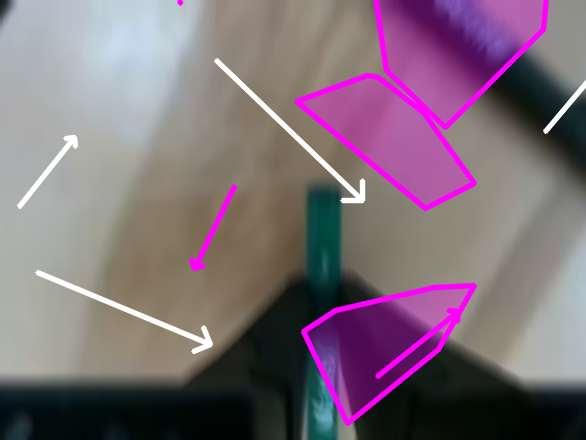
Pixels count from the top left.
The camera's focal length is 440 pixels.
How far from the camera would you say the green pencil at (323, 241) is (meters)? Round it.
0.09 m
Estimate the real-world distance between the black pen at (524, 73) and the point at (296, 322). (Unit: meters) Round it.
0.06 m
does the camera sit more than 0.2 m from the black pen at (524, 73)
No
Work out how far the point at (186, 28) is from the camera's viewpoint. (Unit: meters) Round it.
0.09 m
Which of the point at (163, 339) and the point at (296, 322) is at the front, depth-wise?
The point at (296, 322)
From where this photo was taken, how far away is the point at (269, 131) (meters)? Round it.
0.09 m
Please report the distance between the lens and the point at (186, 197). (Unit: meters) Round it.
0.10 m
